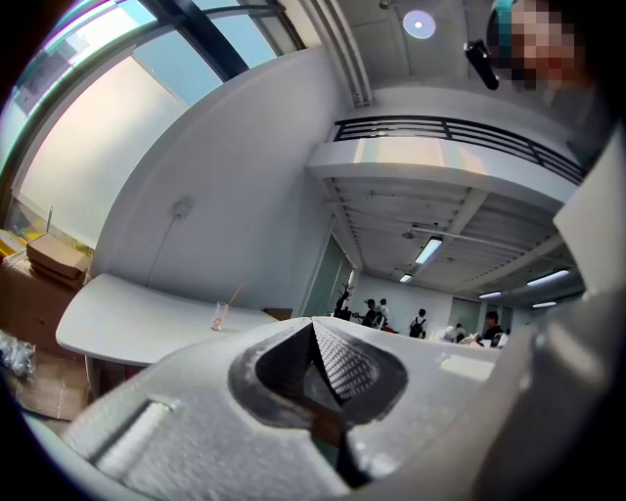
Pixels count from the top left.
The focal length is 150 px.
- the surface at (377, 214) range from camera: 7.9 ft
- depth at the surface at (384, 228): 8.9 ft
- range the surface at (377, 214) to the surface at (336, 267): 6.0 ft
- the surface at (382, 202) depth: 6.8 ft
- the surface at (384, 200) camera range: 6.6 ft
